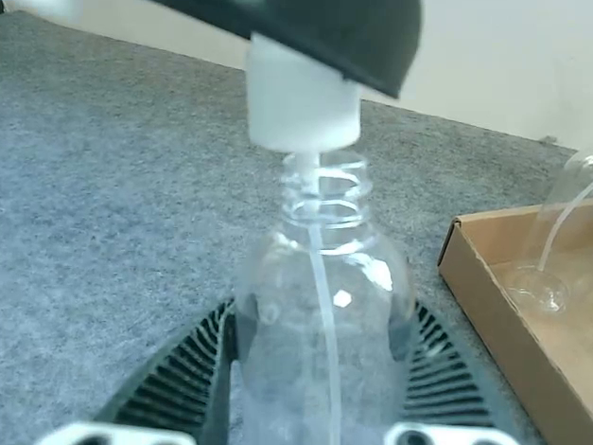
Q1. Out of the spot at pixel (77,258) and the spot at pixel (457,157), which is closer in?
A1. The spot at pixel (77,258).

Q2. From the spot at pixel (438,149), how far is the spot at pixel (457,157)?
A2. 0.019 m.

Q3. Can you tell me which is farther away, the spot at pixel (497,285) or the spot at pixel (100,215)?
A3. The spot at pixel (100,215).

